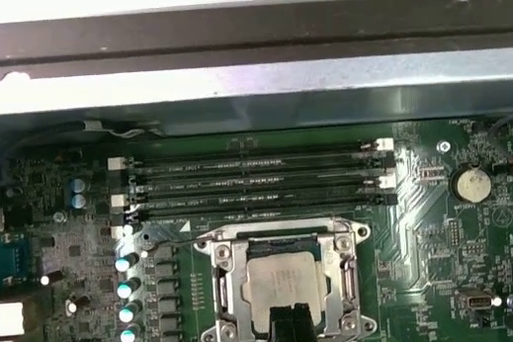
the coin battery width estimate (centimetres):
2.3
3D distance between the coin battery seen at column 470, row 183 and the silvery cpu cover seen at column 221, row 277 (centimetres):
15.3
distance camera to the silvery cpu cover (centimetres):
22.4
